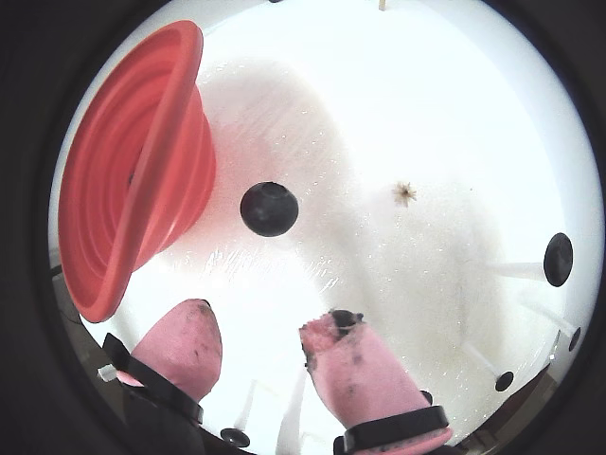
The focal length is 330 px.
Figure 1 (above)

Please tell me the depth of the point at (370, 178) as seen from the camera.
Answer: 6.1 inches
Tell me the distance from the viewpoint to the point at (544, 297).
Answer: 6.1 inches
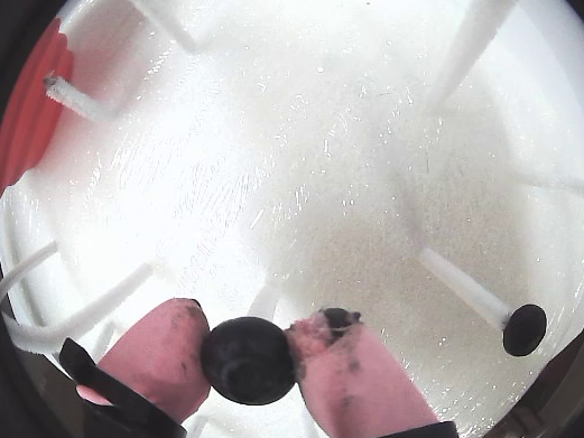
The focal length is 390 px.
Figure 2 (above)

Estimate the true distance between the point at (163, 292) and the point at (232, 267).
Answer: 1.2 inches
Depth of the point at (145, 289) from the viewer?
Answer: 6.2 inches
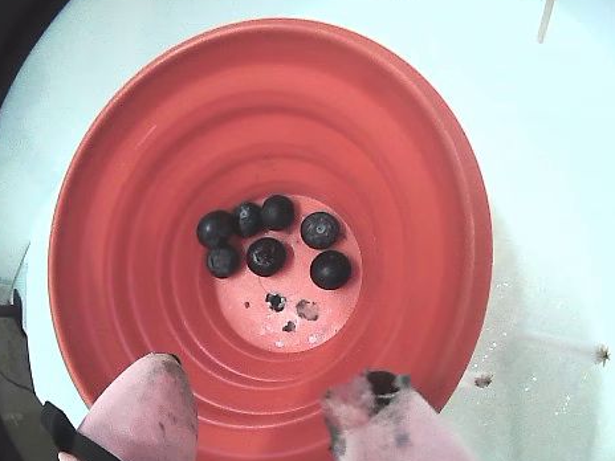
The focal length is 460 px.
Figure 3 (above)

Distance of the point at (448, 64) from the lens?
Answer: 7.9 inches
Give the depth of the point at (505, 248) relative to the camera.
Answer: 7.2 inches
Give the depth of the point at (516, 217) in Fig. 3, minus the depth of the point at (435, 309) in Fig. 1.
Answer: 1.0 inches
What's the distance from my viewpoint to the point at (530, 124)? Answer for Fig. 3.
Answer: 7.4 inches
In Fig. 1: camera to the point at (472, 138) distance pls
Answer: 6.1 inches
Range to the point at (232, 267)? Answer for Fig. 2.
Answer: 6.4 inches
